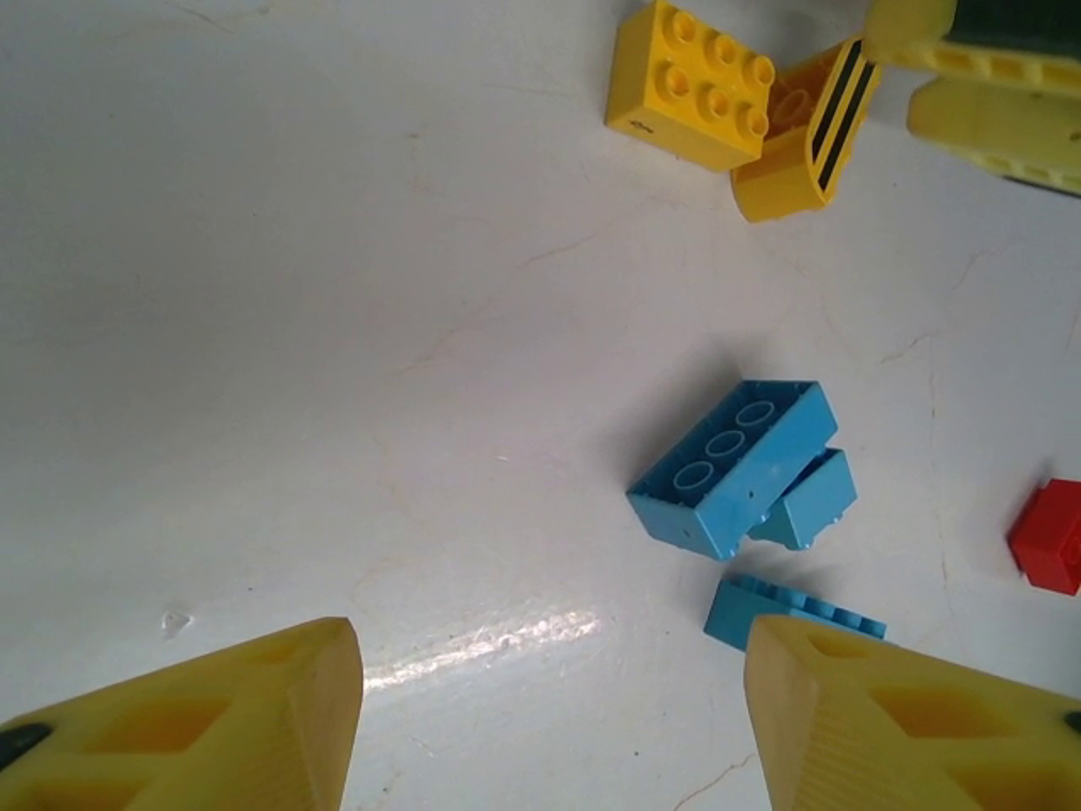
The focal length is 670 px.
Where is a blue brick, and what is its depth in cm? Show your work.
Position in the image: (820, 497)
Opposite edges: (779, 541), (847, 466)
Size in pixels = √((847 − 779)² + (541 − 466)²) = 101 px
Real size ≈ 3.4 cm
Depth = focal length × real size / size in pixels = 670 × 3.4 / 101 = 22.6 cm
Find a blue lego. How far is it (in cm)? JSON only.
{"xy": [715, 485], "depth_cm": 19.0}
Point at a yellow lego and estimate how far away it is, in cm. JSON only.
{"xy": [688, 92], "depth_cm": 18.7}
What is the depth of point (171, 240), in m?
0.15
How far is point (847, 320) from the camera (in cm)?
26.1
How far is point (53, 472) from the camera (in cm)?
13.7
